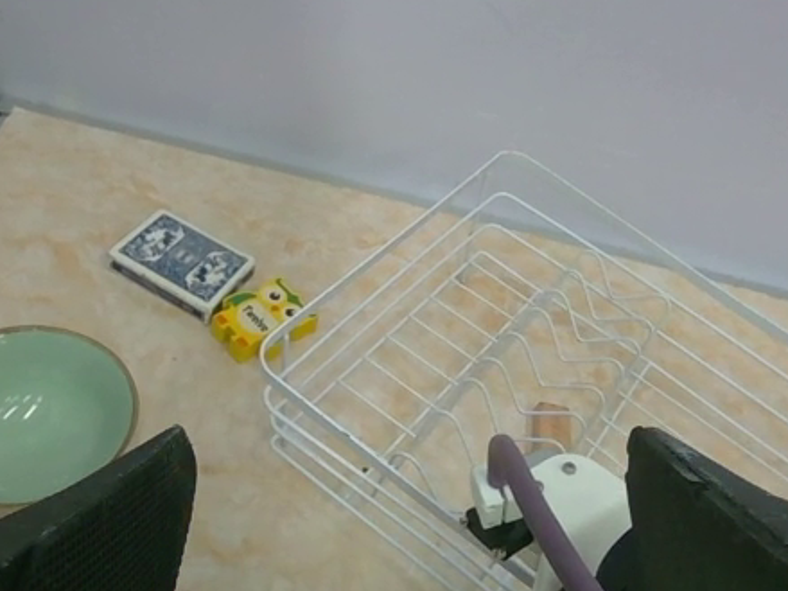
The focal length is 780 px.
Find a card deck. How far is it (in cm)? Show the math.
Location: (180, 259)
Edges: (133, 232), (230, 290)
Size in pixels = sqrt((230 - 133)**2 + (290 - 232)**2) = 113 px
Actual size ~ 8.9 cm
Depth = focal length * actual size / size in pixels = 780 * 8.9 / 113 = 61.4 cm
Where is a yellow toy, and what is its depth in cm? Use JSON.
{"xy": [262, 318], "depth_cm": 57.1}
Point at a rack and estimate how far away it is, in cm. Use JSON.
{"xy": [571, 365], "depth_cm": 64.7}
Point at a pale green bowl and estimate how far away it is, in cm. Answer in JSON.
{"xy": [20, 414], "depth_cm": 46.8}
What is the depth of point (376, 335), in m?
0.612
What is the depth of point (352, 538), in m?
0.502
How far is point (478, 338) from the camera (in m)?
0.636
